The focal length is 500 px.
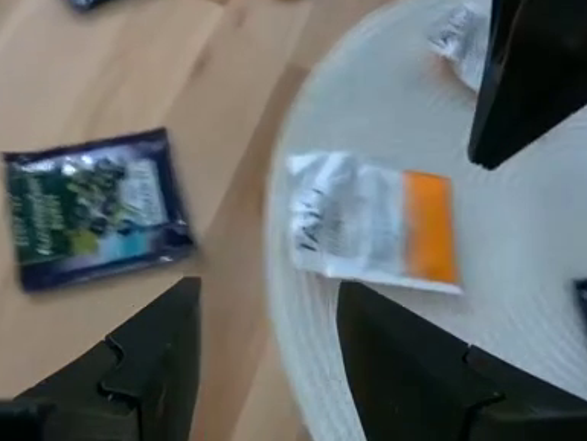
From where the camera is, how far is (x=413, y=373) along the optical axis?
74 mm

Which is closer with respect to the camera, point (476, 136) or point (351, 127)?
point (476, 136)

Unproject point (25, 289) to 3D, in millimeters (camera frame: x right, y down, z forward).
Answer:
(-111, 28, 192)

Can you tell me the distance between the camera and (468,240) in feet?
0.814

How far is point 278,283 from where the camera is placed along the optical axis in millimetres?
219

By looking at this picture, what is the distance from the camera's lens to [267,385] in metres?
0.203

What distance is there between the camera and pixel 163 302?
87 millimetres

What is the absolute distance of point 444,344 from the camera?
3.05 inches

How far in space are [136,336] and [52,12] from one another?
0.782 feet

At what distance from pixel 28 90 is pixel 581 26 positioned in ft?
0.747

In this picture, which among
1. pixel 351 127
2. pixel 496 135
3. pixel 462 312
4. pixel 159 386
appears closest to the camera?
pixel 159 386

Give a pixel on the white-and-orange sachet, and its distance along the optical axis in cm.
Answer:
(377, 223), 24.0 cm

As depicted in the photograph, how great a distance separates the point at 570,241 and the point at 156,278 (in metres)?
0.203

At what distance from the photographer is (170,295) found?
9.2 cm

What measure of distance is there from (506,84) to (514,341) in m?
0.116

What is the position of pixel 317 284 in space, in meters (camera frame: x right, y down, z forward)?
(0.010, 0.028, 0.223)

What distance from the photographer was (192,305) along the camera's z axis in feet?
0.290
